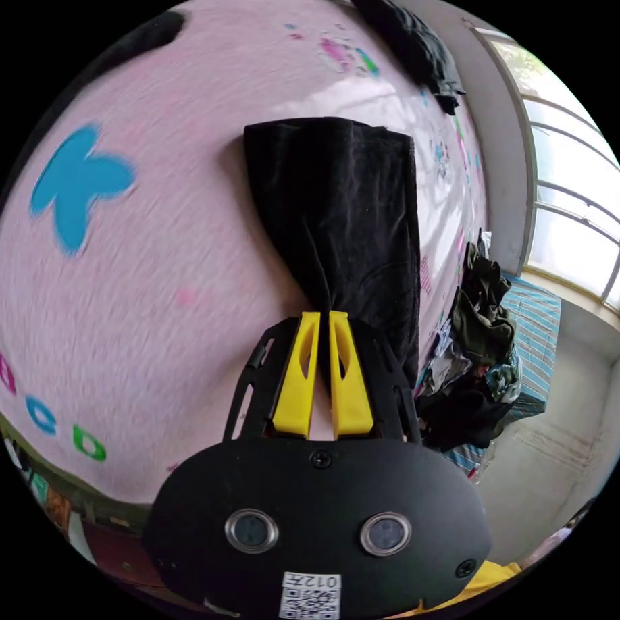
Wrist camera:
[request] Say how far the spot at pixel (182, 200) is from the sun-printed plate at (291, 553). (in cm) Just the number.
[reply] Not in this picture.
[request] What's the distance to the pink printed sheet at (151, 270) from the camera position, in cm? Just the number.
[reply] 11.2
